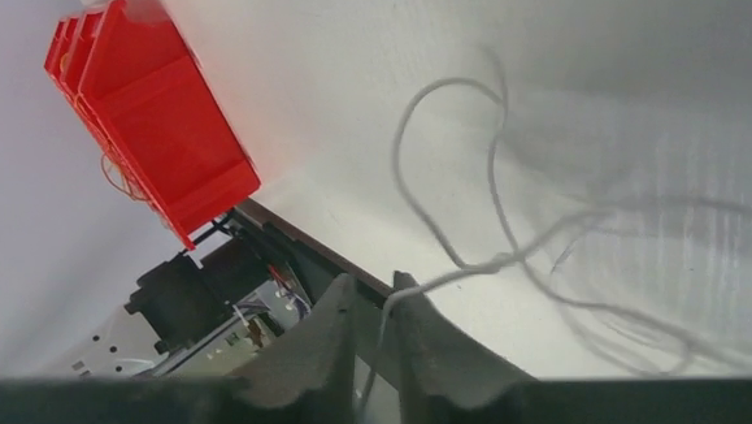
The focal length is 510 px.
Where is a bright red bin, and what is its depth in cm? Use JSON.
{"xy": [120, 59], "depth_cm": 34.9}
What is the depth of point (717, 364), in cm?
14.0
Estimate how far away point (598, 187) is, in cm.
13.7
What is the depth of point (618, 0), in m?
0.10
